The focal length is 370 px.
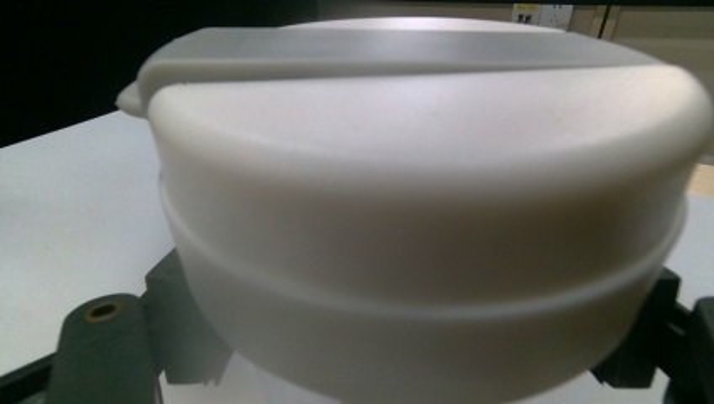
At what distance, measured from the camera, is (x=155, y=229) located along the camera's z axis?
0.836ft

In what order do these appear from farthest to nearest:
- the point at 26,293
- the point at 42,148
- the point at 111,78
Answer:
the point at 111,78, the point at 42,148, the point at 26,293

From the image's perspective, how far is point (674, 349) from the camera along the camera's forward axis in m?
0.072

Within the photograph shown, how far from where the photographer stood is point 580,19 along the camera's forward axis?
1.128 meters

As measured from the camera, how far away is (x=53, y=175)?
0.327 meters

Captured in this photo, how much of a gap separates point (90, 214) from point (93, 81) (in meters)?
0.595

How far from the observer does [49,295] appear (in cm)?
20.6

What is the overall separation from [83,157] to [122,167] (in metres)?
0.057

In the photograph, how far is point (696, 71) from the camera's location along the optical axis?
1077 mm

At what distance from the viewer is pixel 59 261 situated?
22.9cm

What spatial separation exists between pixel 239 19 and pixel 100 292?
3.062ft

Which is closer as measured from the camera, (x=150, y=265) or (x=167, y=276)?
(x=167, y=276)

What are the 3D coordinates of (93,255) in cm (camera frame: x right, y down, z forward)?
(-16.9, 3.4, 23.3)

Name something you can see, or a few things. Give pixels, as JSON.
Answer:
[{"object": "lid", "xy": [421, 169]}]

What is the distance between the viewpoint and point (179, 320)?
0.071 meters

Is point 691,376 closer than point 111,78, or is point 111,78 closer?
point 691,376

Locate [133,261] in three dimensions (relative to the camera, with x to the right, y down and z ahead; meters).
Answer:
(-0.139, 0.038, 0.228)

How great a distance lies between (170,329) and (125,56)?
877 mm
